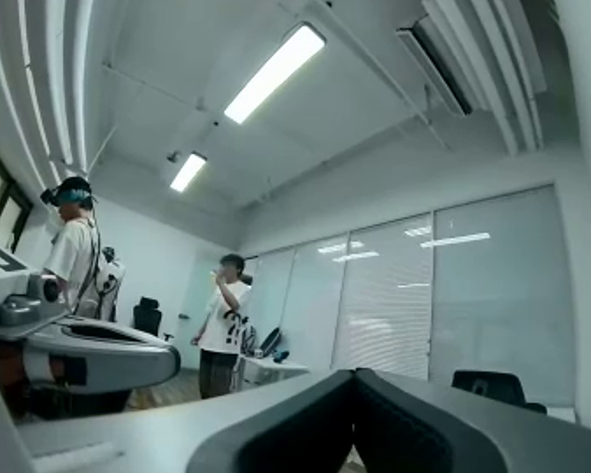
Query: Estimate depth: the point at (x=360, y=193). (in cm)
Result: About 350 cm.
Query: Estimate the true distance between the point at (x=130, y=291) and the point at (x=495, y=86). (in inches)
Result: About 229 in.
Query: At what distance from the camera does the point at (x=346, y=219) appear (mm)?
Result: About 3521 mm.
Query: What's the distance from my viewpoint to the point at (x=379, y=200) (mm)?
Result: About 3167 mm.
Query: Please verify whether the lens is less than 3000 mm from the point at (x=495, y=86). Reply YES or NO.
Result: YES.
